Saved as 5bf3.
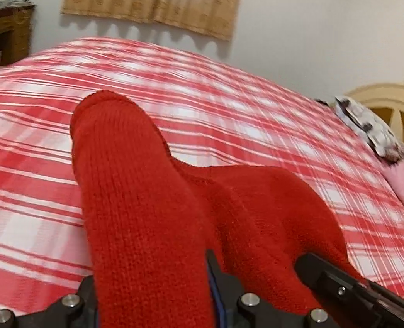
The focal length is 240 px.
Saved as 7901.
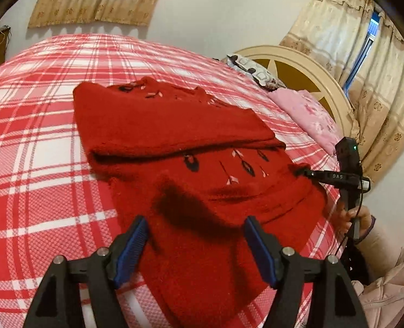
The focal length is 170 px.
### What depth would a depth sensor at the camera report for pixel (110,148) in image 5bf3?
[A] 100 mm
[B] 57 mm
A

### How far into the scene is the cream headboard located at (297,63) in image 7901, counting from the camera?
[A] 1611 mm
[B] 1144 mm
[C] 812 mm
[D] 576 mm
B

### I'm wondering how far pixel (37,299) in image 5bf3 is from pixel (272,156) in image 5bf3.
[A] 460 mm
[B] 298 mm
A

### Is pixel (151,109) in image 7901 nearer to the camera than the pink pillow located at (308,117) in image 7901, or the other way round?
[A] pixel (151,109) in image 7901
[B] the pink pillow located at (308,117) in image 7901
A

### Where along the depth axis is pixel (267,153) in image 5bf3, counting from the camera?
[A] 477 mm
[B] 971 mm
A

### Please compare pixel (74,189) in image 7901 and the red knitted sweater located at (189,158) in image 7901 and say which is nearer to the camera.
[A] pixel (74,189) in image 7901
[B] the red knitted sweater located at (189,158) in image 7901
A

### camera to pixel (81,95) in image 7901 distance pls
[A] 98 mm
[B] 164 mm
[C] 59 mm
B

